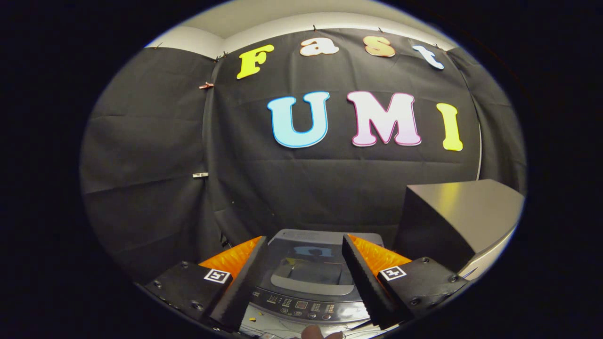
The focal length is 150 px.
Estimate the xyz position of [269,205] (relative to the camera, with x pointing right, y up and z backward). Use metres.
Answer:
(-0.095, -0.090, -0.385)

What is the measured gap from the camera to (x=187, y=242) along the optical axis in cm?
31.4

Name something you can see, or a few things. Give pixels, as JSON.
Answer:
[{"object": "control panel", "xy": [306, 307]}, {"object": "black cloth wall", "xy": [155, 188]}, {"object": "washing machine", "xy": [311, 282]}]

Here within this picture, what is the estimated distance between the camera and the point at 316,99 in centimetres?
30.9

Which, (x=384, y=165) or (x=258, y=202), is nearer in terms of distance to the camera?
(x=384, y=165)

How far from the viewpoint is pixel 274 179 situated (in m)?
0.366

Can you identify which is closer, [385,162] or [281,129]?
[385,162]

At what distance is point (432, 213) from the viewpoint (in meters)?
0.096

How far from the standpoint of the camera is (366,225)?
0.326m

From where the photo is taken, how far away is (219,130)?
389mm

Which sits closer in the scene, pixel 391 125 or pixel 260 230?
pixel 391 125

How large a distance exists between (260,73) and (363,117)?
12.59 inches

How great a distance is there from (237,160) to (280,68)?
316mm

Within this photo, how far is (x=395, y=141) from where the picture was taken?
27.8 centimetres

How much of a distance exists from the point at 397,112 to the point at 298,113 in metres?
0.222

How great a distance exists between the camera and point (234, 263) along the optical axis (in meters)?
0.084

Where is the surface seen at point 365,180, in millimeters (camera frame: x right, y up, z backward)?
(126, -11, -311)

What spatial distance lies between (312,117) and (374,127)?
0.138 meters
